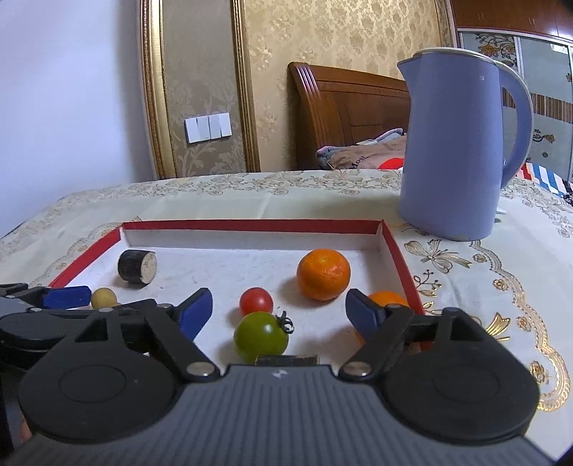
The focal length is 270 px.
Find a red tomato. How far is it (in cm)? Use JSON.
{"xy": [255, 300], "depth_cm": 18.6}
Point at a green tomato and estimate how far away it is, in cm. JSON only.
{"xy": [261, 334], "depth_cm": 14.8}
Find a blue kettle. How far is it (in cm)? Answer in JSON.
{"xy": [456, 169], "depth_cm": 25.2}
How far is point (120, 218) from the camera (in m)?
0.417
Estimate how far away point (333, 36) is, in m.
1.133
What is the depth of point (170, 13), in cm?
66.4
